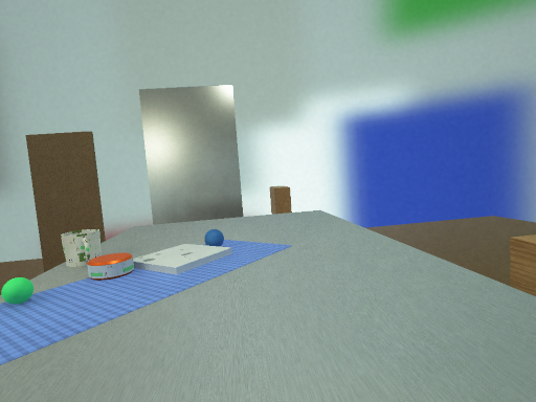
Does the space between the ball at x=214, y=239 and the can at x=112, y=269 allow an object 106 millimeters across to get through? yes
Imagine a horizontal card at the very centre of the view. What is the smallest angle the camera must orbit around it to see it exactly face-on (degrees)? 85
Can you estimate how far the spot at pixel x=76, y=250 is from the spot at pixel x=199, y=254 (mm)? 294
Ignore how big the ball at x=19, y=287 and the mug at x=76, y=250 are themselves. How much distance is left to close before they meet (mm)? 180
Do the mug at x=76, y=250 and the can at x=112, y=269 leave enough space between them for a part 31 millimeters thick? yes
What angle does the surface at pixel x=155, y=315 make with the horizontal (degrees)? 0
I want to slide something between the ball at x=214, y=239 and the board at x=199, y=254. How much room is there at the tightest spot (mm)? 9
